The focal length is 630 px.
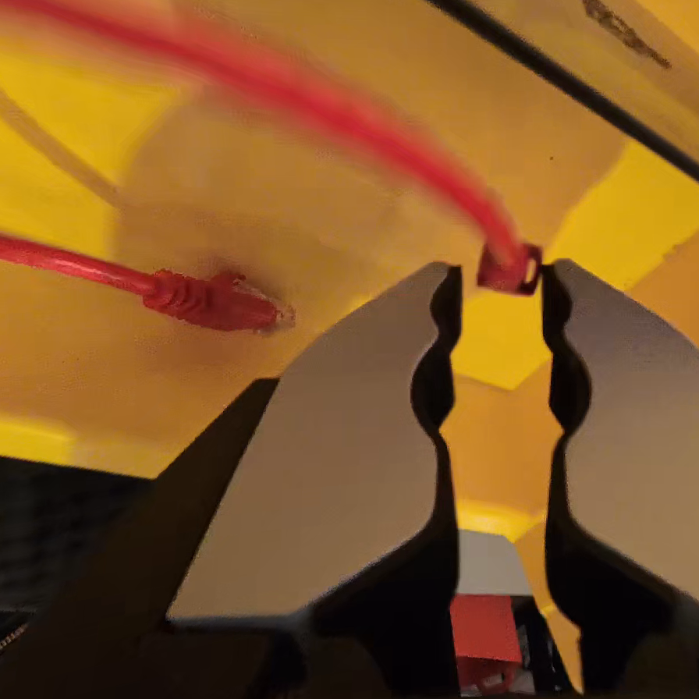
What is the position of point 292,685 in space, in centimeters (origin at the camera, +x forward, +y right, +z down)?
(7.0, -0.4, 3.4)

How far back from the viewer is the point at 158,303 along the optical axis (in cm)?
17.1

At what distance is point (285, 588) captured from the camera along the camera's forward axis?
0.235 feet

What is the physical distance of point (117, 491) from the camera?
10.00 inches

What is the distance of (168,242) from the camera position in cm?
18.1

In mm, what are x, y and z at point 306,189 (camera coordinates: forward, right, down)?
(165, -8, -41)

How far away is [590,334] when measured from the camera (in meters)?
0.099

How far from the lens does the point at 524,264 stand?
13.2 cm

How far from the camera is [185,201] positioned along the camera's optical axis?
17.1cm

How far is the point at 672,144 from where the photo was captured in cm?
6.4

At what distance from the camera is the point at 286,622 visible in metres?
0.069
